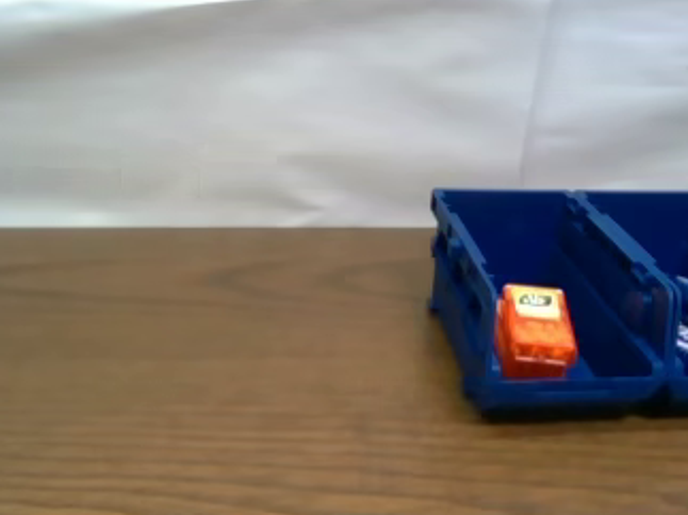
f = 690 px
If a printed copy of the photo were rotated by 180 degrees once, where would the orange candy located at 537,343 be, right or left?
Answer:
left
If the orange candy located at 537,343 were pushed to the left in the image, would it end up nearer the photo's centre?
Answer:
yes
